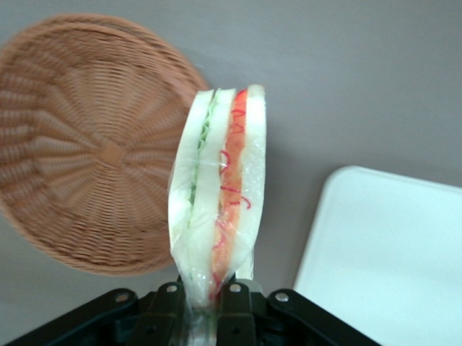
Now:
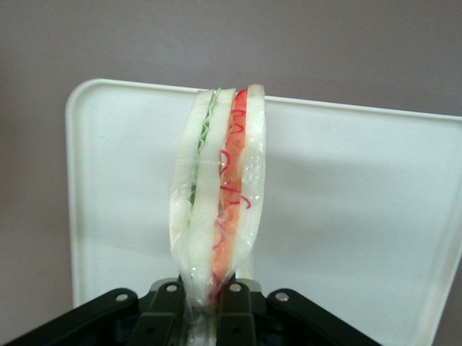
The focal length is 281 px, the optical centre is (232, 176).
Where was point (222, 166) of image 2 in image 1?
moved
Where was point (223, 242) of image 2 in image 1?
moved
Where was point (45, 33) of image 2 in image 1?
[318, 127]
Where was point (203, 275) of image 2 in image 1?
moved
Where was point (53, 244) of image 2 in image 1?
[275, 270]
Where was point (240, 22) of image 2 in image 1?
out of view
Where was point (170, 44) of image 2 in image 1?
[407, 144]
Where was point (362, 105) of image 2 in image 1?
out of view
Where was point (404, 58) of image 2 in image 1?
out of view
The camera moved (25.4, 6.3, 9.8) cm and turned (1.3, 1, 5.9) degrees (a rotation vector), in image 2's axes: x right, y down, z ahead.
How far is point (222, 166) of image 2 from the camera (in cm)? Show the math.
In image 1: it moved, so can't triangulate
Estimated depth: about 14.4 cm
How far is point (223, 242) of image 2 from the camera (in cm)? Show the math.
In image 1: it moved, so can't triangulate
Estimated depth: about 12.7 cm
